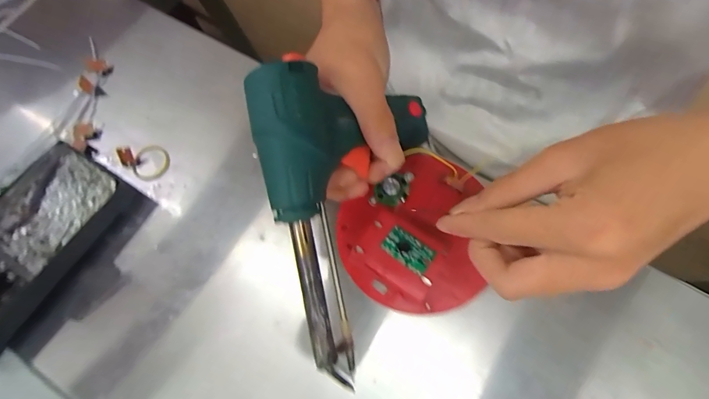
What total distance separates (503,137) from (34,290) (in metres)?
0.42

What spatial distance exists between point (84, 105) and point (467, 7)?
35.2 cm

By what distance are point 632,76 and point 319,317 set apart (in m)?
0.34

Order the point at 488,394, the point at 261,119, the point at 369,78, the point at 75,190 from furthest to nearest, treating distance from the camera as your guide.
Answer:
the point at 488,394 → the point at 75,190 → the point at 369,78 → the point at 261,119

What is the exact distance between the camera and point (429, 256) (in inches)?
10.08

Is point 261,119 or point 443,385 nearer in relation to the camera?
point 261,119

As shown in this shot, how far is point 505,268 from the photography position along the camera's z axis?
197 millimetres

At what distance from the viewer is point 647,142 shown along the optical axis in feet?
0.55

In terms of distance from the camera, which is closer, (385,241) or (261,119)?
(261,119)

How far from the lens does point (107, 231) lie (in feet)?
0.95

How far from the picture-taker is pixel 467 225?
0.21 m

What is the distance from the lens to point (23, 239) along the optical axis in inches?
11.02

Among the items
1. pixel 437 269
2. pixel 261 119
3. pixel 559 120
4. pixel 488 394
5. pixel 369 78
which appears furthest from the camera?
pixel 488 394

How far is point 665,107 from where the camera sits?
33.2cm

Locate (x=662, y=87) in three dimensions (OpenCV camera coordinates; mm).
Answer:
(271, -98, 318)

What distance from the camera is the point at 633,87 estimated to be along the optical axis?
1.082 ft

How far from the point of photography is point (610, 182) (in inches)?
6.44

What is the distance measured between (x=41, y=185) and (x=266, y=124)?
0.22 metres

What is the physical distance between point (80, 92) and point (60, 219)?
13.1 cm

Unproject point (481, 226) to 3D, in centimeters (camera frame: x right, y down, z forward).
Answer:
(7.0, 1.5, 19.9)

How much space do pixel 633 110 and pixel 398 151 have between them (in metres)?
0.27

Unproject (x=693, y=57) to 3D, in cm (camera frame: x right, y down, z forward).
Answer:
(26.1, -10.9, 27.9)

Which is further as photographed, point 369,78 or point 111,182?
point 111,182
